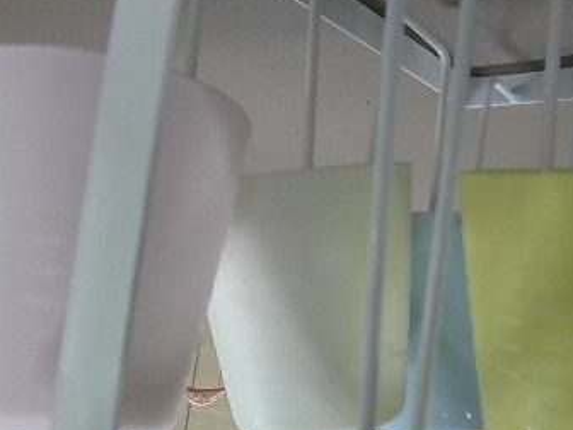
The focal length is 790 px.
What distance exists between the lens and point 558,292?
175 mm

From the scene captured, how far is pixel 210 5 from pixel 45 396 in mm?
212

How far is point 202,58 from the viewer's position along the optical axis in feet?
1.315

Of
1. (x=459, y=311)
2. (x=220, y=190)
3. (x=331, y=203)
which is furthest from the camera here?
(x=459, y=311)

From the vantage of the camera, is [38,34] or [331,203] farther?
[38,34]

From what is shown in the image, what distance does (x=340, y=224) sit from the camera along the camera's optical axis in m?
0.225

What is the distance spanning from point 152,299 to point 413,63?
7.97 inches

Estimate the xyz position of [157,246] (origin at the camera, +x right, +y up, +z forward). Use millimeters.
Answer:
(-28, -7, 172)

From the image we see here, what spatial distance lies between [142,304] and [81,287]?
0.023m

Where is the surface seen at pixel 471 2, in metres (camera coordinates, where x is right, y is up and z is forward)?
(0.042, 0.048, 0.182)

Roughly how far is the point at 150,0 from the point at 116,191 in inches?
1.44

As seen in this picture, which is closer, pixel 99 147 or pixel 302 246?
pixel 99 147

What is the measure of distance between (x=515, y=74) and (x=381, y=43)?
0.074 m

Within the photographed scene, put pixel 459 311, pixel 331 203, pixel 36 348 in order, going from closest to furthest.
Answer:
pixel 36 348
pixel 331 203
pixel 459 311

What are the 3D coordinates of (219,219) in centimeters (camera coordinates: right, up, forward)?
(-1.6, -0.1, 19.2)

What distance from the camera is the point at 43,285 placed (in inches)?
6.51

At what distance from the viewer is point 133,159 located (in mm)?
148

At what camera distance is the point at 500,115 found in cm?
41.5

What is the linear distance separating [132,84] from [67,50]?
0.027m

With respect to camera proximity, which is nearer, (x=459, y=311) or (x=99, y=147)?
(x=99, y=147)

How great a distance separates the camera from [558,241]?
0.569 ft

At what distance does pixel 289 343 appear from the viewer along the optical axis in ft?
0.757

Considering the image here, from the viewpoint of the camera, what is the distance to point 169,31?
0.149 meters
